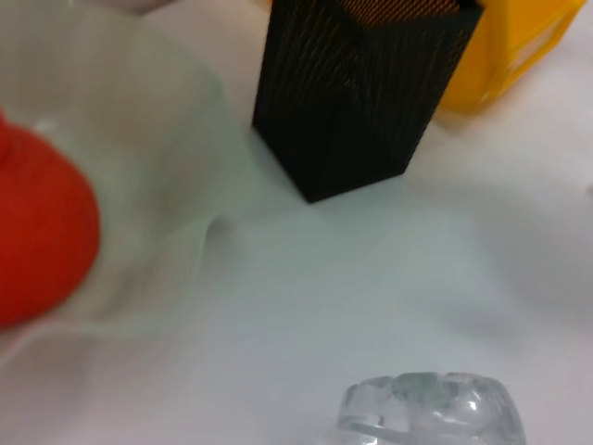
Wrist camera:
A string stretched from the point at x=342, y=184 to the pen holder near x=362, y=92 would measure 7 centimeters.
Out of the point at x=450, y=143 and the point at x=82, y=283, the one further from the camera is the point at x=450, y=143.
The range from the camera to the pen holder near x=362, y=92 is 26 centimeters.
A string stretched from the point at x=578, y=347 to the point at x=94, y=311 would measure 23 centimeters.
